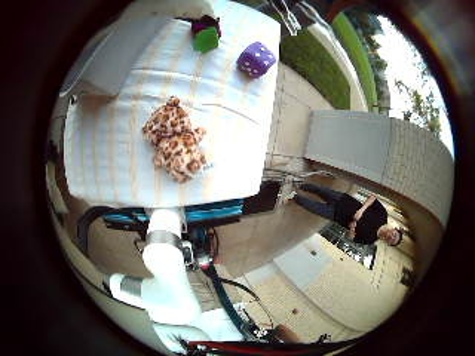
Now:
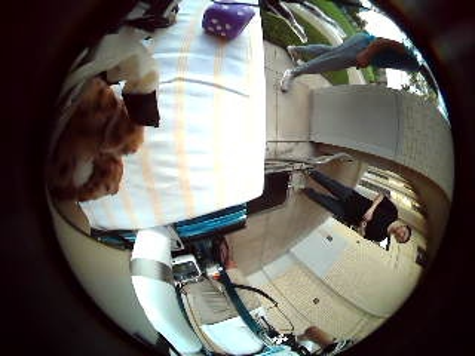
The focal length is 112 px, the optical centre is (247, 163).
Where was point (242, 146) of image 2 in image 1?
[250, 156]
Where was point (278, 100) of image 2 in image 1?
[280, 117]
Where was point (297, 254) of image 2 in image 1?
[280, 265]
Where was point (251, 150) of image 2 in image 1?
[255, 160]
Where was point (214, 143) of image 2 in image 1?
[232, 152]
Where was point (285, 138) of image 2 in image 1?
[281, 152]
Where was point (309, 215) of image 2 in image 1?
[295, 228]
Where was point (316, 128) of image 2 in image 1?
[311, 146]
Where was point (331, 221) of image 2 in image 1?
[317, 237]
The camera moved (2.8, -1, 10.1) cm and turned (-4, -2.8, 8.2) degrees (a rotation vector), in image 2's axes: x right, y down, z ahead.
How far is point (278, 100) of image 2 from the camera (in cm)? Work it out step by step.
Match in image 1: (280, 117)
Lens distortion: too large to triangulate
Estimated depth ≈ 109.9 cm
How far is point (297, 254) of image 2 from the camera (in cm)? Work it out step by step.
Match in image 1: (280, 265)
Lens distortion: too large to triangulate
Estimated depth ≈ 225.4 cm
